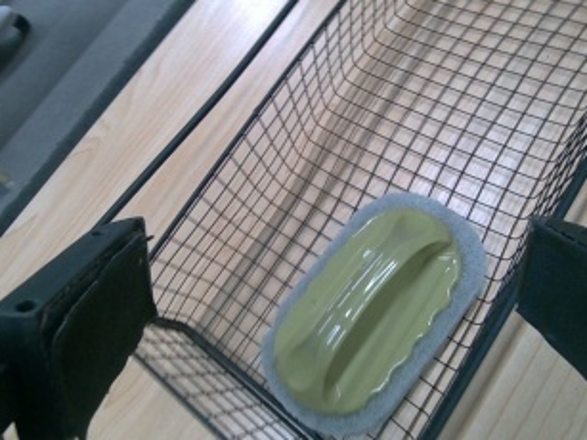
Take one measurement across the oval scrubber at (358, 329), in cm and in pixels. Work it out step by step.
Actual span ~ 13.4 cm
Endpoints: (295, 414), (449, 209)
Span in pixels = sqrt((449 - 295)**2 + (414 - 209)**2) = 256 px
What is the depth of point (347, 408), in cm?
19.5
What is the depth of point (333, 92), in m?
0.306
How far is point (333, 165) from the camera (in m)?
0.285
